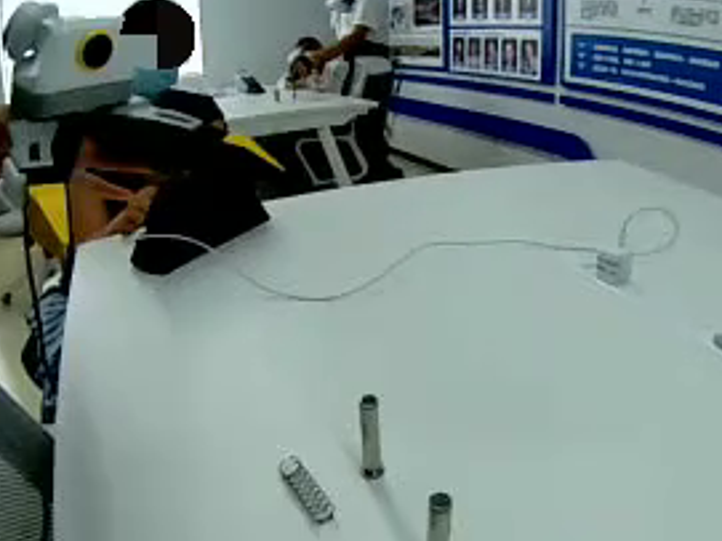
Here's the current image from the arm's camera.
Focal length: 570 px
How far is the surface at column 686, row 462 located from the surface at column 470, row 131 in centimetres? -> roughly 376.4 centimetres
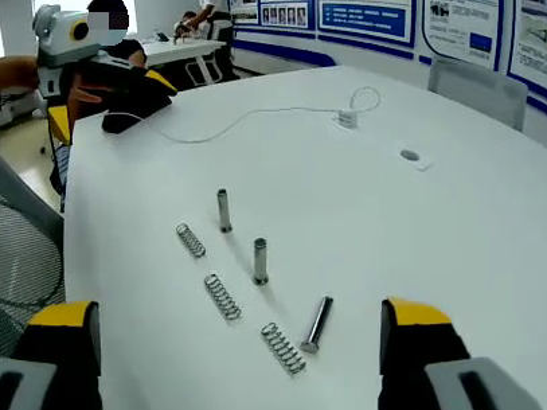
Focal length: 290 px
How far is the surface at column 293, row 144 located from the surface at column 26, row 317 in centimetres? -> roughly 52.4 centimetres
